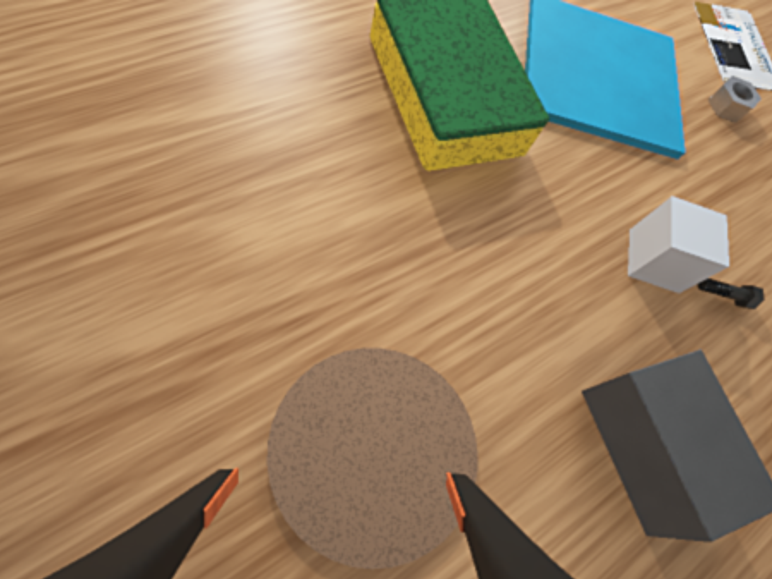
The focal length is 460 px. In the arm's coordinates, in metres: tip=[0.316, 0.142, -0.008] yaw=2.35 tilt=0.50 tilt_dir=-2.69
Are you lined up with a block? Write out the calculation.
Block: at (681, 451)
Going straight down, the gripper lands at: (328, 483)
Gap right in the picture ≈ 0.141 m
Gap up in the picture ≈ 0.015 m
Picture right, in the arm's axes = (cos(yaw), sin(yaw)) = (cos(2.35), sin(2.35)) = (-0.703, 0.711)
Picture up, in the arm's axes = (-sin(yaw), cos(yaw)) = (-0.711, -0.703)
Move = gap right × picture right + gap up × picture up = 0.141 × (-0.703, 0.711) + 0.015 × (-0.711, -0.703) = (-0.110, 0.090) m
Goal = tip + move = (0.316, 0.142) + (-0.110, 0.090) = (0.206, 0.232) m
Distance to move = √((-0.110)² + 0.090²) = 0.142 m
Lined up (within 0.02 m)? 0.142 ≥ 0.02, so no
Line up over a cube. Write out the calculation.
Cube: at (678, 246)
Going straight down, the gripper lands at: (328, 483)
Gap right in the picture ≈ 0.166 m
Gap up in the picture ≈ 0.117 m
Picture right, in the arm's axes = (cos(yaw), sin(yaw)) = (cos(2.35), sin(2.35)) = (-0.703, 0.711)
Picture up, in the arm's axes = (-sin(yaw), cos(yaw)) = (-0.711, -0.703)
Move = gap right × picture right + gap up × picture up = 0.166 × (-0.703, 0.711) + 0.117 × (-0.711, -0.703) = (-0.200, 0.036) m
Goal = tip + move = (0.316, 0.142) + (-0.200, 0.036) = (0.116, 0.178) m
Distance to move = √((-0.200)² + 0.036²) = 0.203 m
Already lined up (within 0.02 m)? 0.203 ≥ 0.02, so no
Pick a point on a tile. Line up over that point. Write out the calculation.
Tile: at (604, 76)
Going straight down, the gripper lands at: (328, 483)
Gap right in the picture ≈ 0.168 m
Gap up in the picture ≈ 0.263 m
Picture right, in the arm's axes = (cos(yaw), sin(yaw)) = (cos(2.35), sin(2.35)) = (-0.703, 0.711)
Picture up, in the arm's axes = (-sin(yaw), cos(yaw)) = (-0.711, -0.703)
Move = gap right × picture right + gap up × picture up = 0.168 × (-0.703, 0.711) + 0.263 × (-0.711, -0.703) = (-0.305, -0.065) m
Goal = tip + move = (0.316, 0.142) + (-0.305, -0.065) = (0.011, 0.077) m
Distance to move = √((-0.305)² + (-0.065)²) = 0.312 m
Already lined up (within 0.02 m)? 0.312 ≥ 0.02, so no
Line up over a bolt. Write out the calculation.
Bolt: at (738, 296)
Going straight down, the gripper lands at: (328, 483)
Gap right in the picture ≈ 0.224 m
Gap up in the picture ≈ 0.106 m
Picture right, in the arm's axes = (cos(yaw), sin(yaw)) = (cos(2.35), sin(2.35)) = (-0.703, 0.711)
Picture up, in the arm's axes = (-sin(yaw), cos(yaw)) = (-0.711, -0.703)
Move = gap right × picture right + gap up × picture up = 0.224 × (-0.703, 0.711) + 0.106 × (-0.711, -0.703) = (-0.233, 0.085) m
Goal = tip + move = (0.316, 0.142) + (-0.233, 0.085) = (0.083, 0.227) m
Distance to move = √((-0.233)² + 0.085²) = 0.248 m
Already lined up (within 0.02 m)? 0.248 ≥ 0.02, so no
